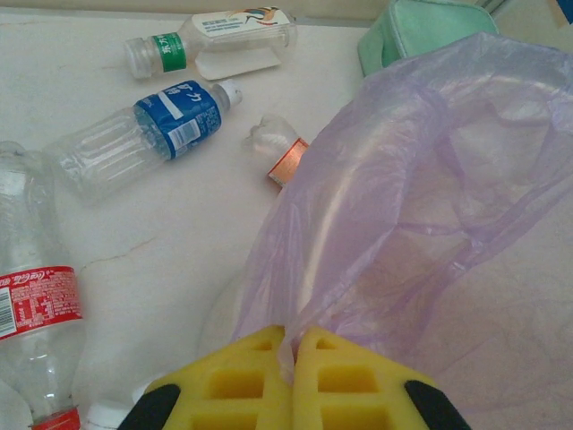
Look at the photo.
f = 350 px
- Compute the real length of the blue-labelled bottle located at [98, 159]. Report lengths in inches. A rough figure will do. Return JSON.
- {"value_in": 8}
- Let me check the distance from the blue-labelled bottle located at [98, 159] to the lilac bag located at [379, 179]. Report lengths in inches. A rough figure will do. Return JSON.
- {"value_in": 13}
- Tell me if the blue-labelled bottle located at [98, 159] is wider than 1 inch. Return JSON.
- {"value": true}
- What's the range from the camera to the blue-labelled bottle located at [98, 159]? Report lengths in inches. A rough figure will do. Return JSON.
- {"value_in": 14}
